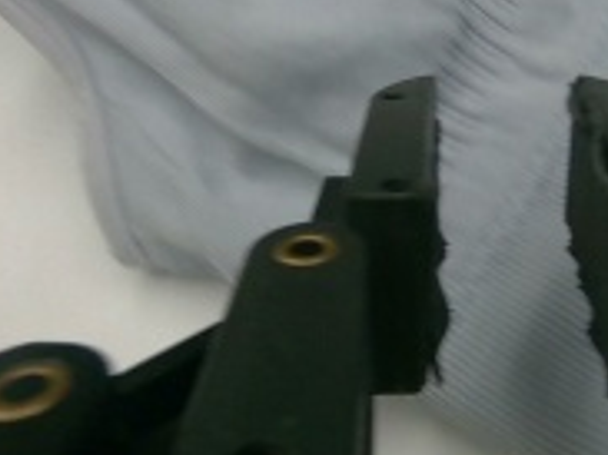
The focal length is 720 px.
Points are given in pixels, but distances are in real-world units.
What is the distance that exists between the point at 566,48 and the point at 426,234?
9.2cm

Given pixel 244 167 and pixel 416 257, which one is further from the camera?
pixel 244 167

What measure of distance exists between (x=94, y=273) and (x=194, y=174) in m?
0.046

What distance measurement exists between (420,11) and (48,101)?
0.132 metres

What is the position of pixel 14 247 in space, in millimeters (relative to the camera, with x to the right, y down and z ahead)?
(-76, 5, 214)

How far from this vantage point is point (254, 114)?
0.164m

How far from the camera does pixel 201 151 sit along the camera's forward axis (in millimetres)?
170

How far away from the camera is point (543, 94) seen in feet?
0.483

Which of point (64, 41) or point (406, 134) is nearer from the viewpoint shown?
point (406, 134)

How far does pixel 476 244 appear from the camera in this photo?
137mm

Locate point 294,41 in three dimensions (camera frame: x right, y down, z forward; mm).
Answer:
(-2, -42, 163)

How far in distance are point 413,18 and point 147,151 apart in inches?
2.69

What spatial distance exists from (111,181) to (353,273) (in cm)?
11.6

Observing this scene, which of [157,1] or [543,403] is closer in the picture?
[543,403]

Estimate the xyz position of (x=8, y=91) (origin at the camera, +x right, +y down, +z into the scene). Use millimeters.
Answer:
(-93, -45, 253)

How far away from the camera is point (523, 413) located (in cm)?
12.8

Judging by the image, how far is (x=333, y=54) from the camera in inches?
6.36

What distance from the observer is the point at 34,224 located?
21.6 centimetres

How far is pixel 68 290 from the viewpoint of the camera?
19.8 centimetres

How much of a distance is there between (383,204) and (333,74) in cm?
8.7

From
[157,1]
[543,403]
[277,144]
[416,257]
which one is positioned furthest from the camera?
[157,1]

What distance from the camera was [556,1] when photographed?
15.6cm

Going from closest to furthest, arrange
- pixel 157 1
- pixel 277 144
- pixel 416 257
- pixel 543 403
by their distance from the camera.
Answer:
pixel 416 257
pixel 543 403
pixel 277 144
pixel 157 1
